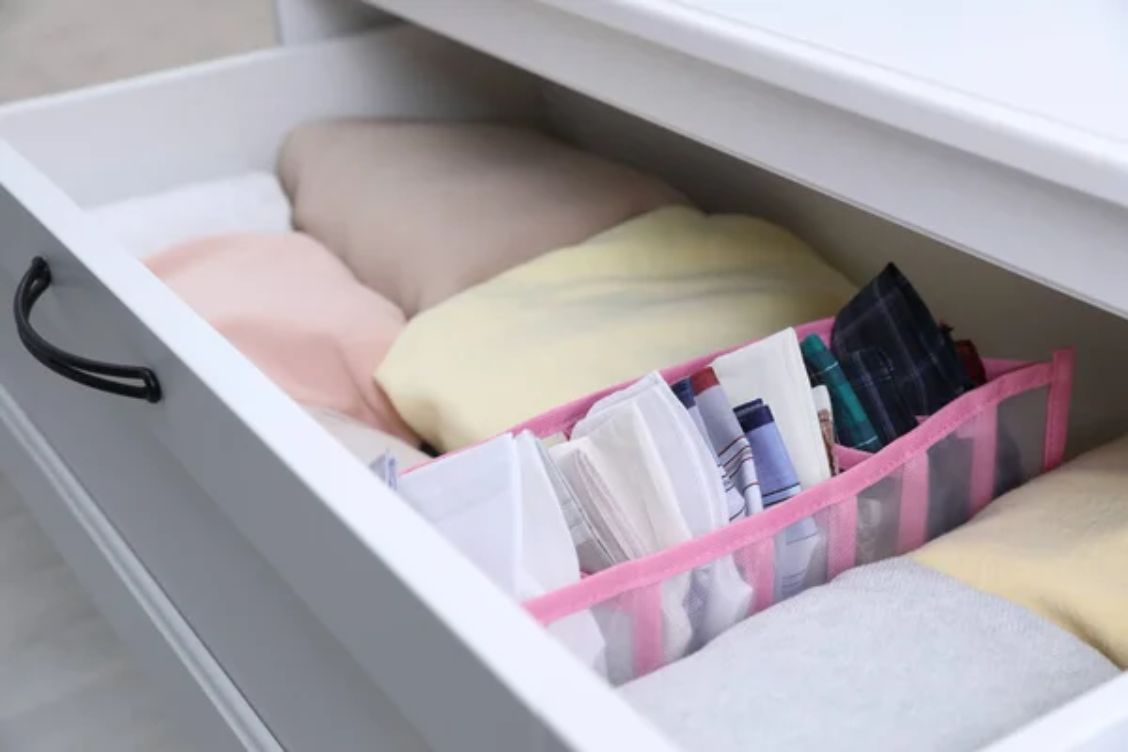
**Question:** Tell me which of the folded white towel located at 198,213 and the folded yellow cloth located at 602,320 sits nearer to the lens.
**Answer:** The folded yellow cloth

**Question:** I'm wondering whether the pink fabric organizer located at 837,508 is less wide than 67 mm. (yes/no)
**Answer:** No

